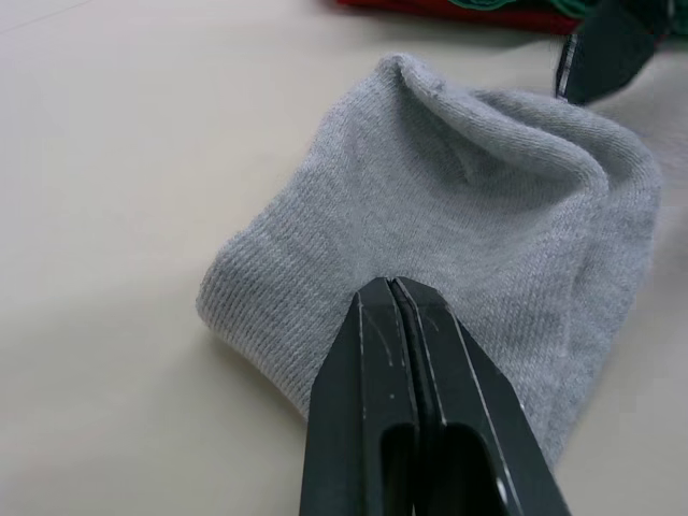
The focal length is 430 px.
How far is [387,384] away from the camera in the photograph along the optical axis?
0.200 ft

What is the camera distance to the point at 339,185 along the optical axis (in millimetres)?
103

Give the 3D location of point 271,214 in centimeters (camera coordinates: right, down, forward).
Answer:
(-1.6, -0.9, 9.1)

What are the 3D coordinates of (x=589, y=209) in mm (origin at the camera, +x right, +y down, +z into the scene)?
(59, -12, 101)

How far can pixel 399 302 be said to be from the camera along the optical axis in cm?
7.6

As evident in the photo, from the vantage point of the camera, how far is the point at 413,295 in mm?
77

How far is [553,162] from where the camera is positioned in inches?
4.30

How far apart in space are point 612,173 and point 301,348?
0.326ft

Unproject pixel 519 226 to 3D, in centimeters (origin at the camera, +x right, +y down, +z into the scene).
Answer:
(4.6, -0.8, 11.0)

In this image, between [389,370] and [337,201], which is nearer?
[389,370]

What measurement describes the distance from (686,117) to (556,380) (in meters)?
0.180

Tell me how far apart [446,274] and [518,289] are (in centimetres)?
1.9

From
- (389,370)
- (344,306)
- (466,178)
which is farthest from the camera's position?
(466,178)

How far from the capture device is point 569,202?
10.3 cm

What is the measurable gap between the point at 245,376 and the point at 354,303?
29 millimetres

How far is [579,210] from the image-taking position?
0.330 ft

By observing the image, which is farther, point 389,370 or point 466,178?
point 466,178

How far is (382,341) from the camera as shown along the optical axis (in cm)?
6.8

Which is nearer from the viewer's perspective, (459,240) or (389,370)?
(389,370)

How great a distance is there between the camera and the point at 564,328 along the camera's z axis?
0.087 meters

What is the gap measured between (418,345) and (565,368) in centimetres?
4.0

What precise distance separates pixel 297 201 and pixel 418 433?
0.055 meters

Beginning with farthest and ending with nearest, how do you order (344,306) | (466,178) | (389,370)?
(466,178)
(344,306)
(389,370)
